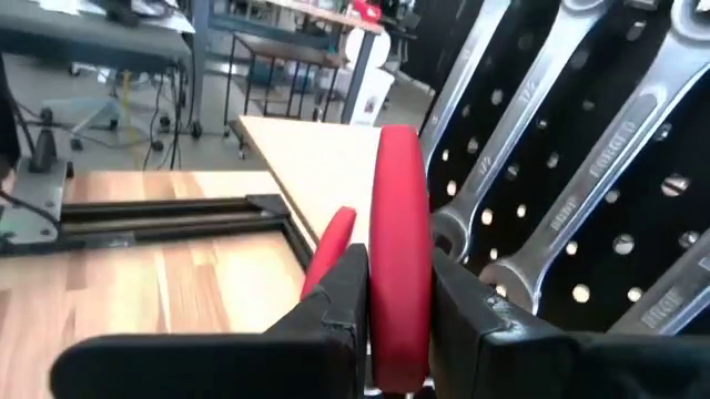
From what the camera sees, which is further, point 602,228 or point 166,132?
point 166,132

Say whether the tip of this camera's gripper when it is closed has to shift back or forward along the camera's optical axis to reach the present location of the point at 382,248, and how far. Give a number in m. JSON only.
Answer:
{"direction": "back", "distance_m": 0.022}

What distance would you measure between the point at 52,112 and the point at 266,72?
1.349 metres

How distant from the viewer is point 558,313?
0.138 m

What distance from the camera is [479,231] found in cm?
16.7

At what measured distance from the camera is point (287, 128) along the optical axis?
3.316 ft

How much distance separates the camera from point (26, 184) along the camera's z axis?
1.524 ft

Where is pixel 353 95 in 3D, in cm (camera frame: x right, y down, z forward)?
(-4.7, -91.3, 310.4)

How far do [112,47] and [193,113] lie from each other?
203.8 cm

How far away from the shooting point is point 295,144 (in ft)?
3.038

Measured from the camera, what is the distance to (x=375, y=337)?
83 mm

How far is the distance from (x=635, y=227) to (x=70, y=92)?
321.3 centimetres

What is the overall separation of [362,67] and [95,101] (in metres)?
1.943

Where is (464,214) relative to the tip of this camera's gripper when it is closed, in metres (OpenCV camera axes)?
(0.041, -0.012, 0.064)

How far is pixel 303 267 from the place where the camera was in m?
0.523

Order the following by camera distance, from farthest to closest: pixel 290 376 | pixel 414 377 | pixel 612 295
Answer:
pixel 612 295 → pixel 414 377 → pixel 290 376

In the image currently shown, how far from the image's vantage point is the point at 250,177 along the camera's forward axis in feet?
2.250

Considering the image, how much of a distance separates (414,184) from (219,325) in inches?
15.16

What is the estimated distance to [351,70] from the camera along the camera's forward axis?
301.7cm

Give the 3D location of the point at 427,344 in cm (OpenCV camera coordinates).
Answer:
(1.6, 3.3, 8.3)

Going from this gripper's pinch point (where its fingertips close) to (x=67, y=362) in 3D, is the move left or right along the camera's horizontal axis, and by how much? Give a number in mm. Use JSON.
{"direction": "left", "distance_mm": 39}

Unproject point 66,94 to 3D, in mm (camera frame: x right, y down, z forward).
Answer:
(-1984, -721, 2397)

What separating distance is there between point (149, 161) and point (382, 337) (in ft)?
7.786

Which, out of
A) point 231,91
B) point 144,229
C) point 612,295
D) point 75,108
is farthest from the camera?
point 231,91

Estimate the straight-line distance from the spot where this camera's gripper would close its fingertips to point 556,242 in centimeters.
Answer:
7.2

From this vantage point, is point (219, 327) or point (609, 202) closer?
point (609, 202)
